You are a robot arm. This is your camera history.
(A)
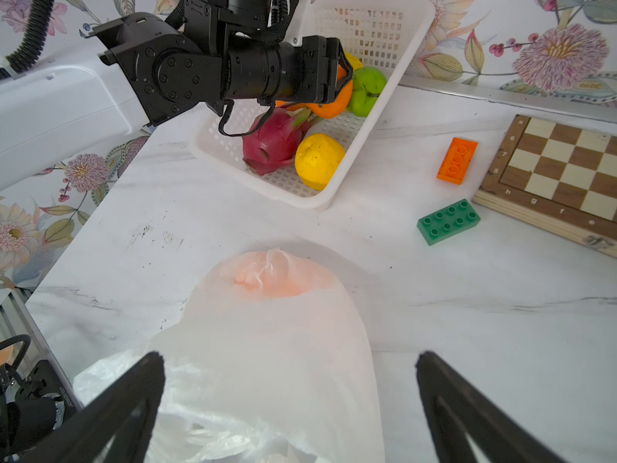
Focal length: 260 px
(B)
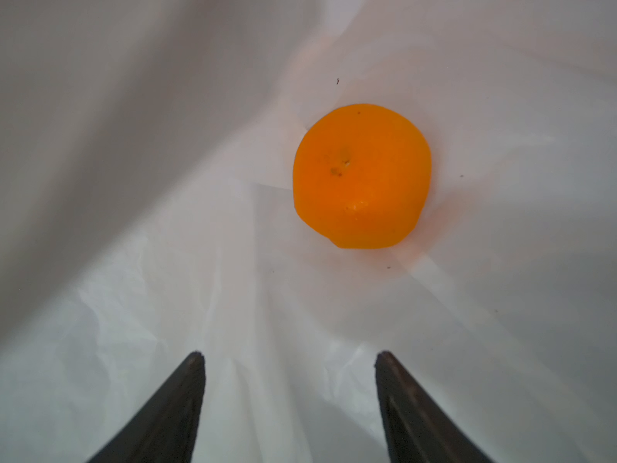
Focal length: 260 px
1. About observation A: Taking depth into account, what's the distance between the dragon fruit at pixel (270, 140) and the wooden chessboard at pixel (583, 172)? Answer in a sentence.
My estimate is 383 millimeters.
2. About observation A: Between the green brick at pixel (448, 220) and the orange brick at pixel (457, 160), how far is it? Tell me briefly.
94 millimeters
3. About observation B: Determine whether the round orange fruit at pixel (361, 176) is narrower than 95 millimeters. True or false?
True.
